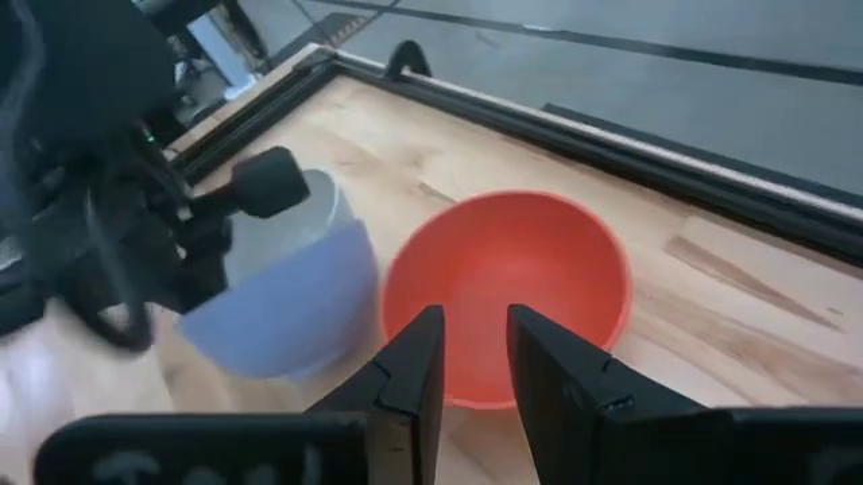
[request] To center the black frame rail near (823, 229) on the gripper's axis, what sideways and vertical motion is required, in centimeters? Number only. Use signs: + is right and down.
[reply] [+23, +3]
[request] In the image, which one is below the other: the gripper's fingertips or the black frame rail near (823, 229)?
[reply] the gripper's fingertips
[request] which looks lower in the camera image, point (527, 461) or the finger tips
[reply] point (527, 461)
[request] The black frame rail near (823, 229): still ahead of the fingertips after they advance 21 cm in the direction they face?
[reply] no
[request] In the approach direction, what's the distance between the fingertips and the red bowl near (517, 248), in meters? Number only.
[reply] 0.21
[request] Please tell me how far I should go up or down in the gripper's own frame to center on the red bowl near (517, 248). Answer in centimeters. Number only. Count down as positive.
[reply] +6
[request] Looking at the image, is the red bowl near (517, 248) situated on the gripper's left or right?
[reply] right
